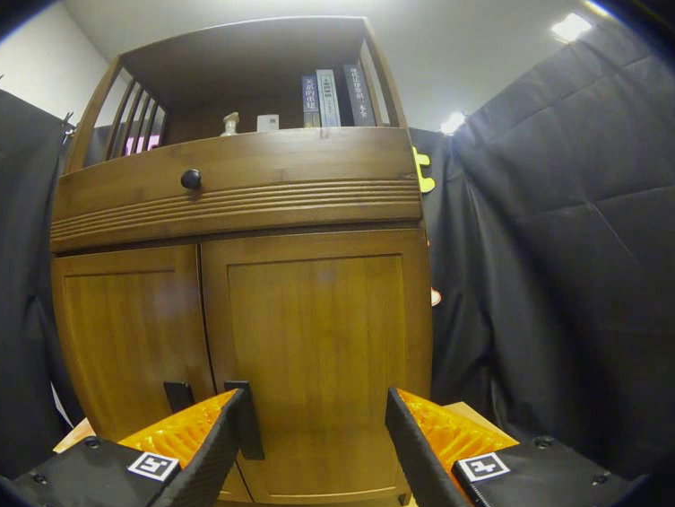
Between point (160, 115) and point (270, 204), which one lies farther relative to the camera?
point (160, 115)

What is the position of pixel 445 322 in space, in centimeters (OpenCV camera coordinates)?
(46.7, 32.8, 114.4)

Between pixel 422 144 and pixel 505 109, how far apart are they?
1.584 feet

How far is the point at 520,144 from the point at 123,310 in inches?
47.69

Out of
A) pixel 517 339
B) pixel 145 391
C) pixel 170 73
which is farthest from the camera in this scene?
pixel 517 339

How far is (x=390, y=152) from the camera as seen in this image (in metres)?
0.359

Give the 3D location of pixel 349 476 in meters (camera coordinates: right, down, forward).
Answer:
(0.026, 0.381, 0.310)

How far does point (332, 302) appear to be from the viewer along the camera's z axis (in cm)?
32.9

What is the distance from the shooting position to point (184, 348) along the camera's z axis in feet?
1.002

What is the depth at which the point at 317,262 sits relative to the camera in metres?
0.332

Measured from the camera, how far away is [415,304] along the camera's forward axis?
1.101 feet

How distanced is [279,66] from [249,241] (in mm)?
596

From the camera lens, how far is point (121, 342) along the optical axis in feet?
0.960

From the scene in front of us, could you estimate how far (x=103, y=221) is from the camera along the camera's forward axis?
12.01 inches

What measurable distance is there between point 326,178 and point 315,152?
0.045m

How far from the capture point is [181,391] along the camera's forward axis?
26.5cm

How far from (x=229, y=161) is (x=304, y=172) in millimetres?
100

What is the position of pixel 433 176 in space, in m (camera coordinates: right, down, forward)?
(0.446, -0.409, 1.243)

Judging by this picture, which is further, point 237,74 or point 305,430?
point 237,74

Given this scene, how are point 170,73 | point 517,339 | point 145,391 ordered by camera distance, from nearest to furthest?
point 145,391, point 170,73, point 517,339

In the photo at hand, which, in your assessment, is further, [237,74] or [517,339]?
[517,339]

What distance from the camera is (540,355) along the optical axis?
73.6cm

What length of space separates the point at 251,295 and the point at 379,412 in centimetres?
23.9
